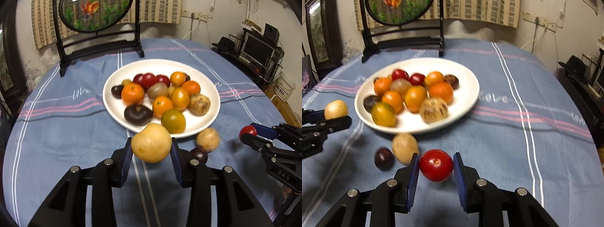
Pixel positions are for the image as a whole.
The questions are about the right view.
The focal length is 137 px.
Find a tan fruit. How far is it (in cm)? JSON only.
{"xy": [405, 147], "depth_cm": 16.5}
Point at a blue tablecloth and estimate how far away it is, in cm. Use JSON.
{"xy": [506, 155], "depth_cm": 17.9}
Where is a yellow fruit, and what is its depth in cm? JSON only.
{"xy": [336, 109], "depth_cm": 14.5}
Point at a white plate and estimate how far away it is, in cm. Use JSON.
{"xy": [468, 92], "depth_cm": 26.2}
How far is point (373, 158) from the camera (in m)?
0.188
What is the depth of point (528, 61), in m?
0.403
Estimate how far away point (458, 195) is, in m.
0.147
